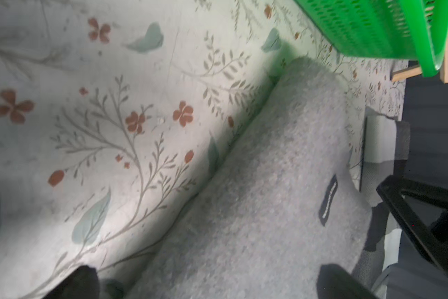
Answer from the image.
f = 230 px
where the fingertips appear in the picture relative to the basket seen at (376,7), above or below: below
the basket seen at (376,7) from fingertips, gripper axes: 14.5 centimetres right, 9.6 centimetres up, 16.0 centimetres forward
